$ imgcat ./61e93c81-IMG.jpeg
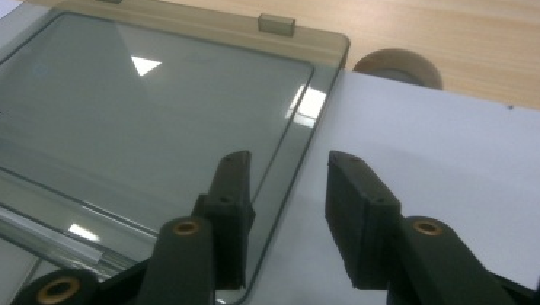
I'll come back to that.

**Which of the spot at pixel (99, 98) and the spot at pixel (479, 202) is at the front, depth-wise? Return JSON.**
{"estimate": "spot at pixel (479, 202)"}

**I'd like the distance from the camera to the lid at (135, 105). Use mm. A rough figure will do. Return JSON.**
{"estimate_mm": 165}

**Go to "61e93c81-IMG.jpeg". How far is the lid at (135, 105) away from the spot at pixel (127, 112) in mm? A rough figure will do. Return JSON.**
{"estimate_mm": 6}

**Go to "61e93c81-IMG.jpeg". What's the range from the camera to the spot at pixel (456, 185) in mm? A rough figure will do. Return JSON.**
{"estimate_mm": 135}

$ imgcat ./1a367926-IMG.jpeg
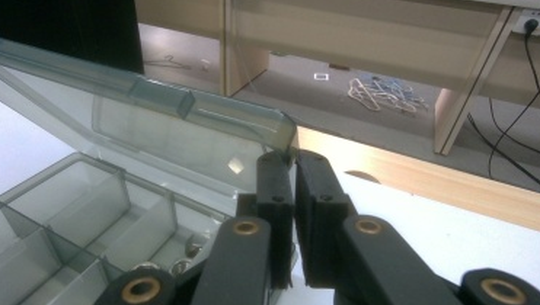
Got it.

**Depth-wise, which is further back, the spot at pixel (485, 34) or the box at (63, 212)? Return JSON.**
{"estimate": "spot at pixel (485, 34)"}

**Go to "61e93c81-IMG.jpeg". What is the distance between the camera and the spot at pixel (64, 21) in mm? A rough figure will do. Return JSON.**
{"estimate_mm": 196}

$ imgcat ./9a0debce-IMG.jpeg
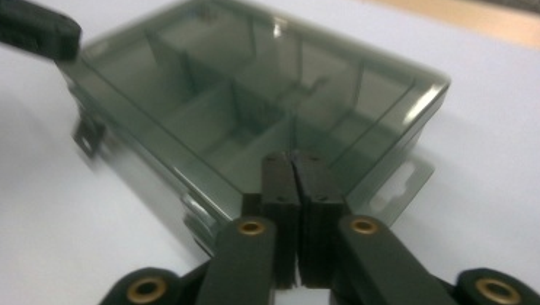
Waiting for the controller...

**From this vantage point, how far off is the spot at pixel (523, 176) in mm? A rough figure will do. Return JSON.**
{"estimate_mm": 182}

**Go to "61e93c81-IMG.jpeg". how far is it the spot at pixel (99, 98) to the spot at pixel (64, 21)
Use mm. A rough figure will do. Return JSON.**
{"estimate_mm": 70}

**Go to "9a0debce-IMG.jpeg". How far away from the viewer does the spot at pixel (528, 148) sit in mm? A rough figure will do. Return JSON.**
{"estimate_mm": 195}

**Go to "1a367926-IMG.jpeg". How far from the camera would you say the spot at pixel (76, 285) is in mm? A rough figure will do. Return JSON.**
{"estimate_mm": 169}

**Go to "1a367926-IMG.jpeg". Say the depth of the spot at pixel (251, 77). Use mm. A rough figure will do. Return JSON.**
{"estimate_mm": 2106}

